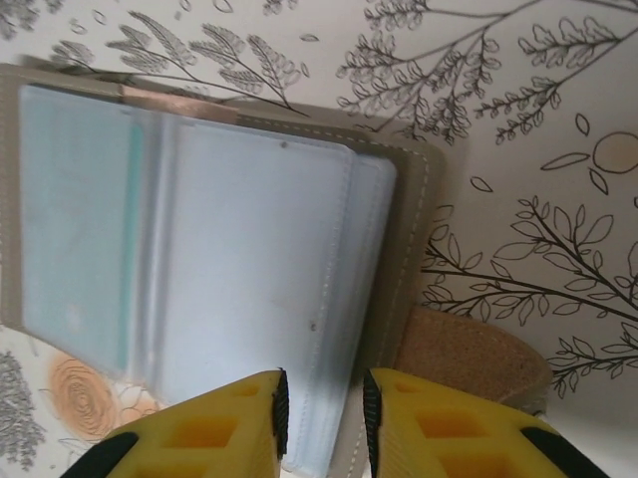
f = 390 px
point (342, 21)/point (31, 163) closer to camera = point (342, 21)
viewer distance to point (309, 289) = 10.4 cm
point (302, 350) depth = 10.8 cm
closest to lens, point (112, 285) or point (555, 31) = point (555, 31)
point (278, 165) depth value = 10.1 cm
